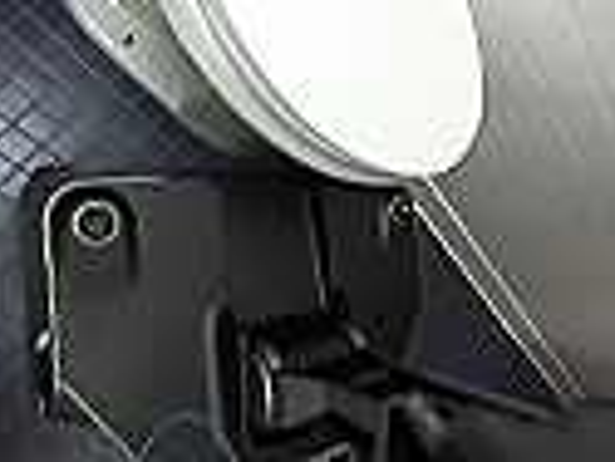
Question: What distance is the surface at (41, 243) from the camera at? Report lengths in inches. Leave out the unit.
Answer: 21.0

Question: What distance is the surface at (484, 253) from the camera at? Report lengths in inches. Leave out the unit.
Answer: 51.3

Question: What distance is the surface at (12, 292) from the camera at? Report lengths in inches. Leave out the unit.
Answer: 29.7

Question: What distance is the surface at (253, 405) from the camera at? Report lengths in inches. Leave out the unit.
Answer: 24.3

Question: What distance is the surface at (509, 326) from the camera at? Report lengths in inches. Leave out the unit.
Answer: 62.5

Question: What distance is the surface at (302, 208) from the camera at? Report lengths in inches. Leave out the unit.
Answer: 31.0

